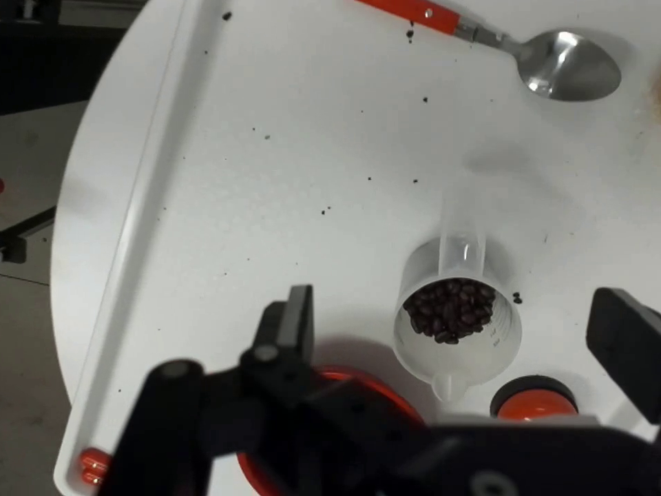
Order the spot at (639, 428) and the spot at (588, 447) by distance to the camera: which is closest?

the spot at (588, 447)

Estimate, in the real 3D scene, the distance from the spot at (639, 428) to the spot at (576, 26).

13.1 inches

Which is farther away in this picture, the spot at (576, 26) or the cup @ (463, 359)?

the cup @ (463, 359)

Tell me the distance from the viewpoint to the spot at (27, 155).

49.8 inches

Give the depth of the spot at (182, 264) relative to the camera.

17.2 inches

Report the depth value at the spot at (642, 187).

14.3 inches

